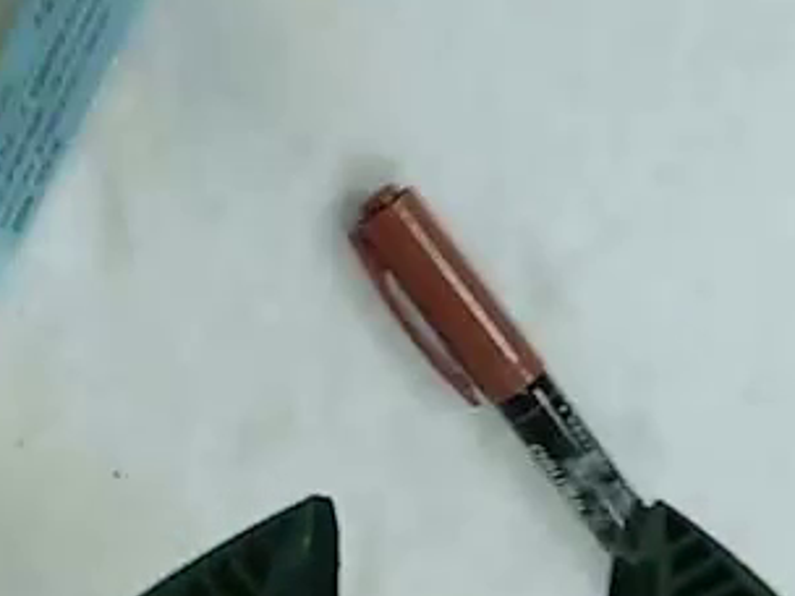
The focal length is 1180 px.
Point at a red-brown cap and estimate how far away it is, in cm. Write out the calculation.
Location: (445, 309)
Edge pixels: (367, 201), (510, 395)
Apparent size = √((510 - 367)² + (395 - 201)²) = 241 px
True size ≈ 4.5 cm
Depth = focal length · true size / apparent size = 1180 · 4.5 / 241 = 22.0 cm
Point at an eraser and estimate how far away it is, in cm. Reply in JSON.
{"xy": [74, 22], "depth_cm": 20.4}
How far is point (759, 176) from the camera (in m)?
0.229
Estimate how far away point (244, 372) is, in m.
0.218
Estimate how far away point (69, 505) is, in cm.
21.2
